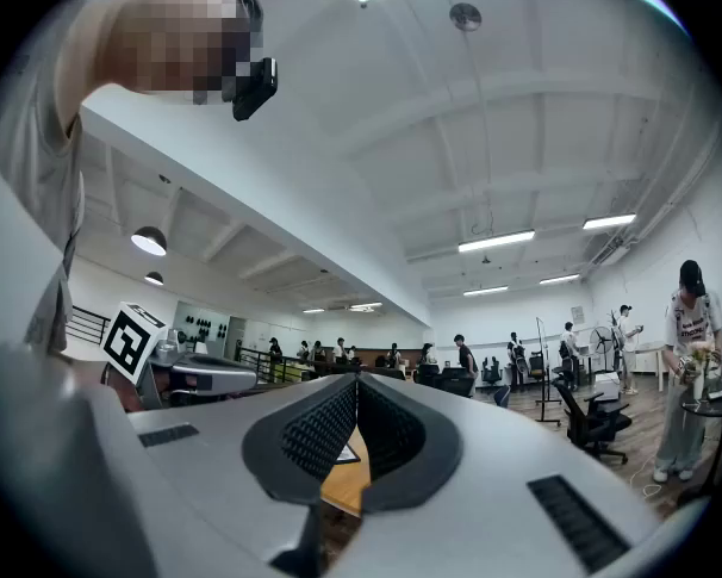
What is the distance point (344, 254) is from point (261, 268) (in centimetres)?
404.1

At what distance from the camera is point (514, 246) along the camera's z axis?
330.5cm

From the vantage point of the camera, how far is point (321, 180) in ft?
6.12

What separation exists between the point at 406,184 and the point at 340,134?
1.25 meters

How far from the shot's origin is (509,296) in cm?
471.5

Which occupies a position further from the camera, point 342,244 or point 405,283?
point 405,283

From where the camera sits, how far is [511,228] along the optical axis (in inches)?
116.38

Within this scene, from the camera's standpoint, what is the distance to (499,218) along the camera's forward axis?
2.81 m

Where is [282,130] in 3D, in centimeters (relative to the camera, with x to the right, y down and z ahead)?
(-80.8, -164.8, 142.1)

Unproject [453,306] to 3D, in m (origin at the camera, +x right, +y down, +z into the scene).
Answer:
(3.057, 0.594, 5.582)

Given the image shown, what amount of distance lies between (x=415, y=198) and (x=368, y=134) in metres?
1.30

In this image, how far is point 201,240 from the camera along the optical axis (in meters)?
3.85

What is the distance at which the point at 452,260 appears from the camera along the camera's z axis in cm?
414.9

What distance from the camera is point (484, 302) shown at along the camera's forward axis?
5.11 meters

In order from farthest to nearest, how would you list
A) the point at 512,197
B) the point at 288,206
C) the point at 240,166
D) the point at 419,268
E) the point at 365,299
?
the point at 365,299, the point at 419,268, the point at 512,197, the point at 288,206, the point at 240,166

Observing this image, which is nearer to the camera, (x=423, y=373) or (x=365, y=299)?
(x=423, y=373)

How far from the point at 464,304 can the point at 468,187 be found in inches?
158.98

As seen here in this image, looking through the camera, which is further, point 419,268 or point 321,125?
point 419,268

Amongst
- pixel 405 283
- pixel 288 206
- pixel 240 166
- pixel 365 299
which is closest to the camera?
pixel 240 166

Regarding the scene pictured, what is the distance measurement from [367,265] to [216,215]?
11.460ft

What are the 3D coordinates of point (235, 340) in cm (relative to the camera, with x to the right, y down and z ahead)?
(-430.4, 176.5, 532.5)

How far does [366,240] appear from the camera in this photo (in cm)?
255.1

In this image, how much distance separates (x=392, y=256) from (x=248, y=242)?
3567mm
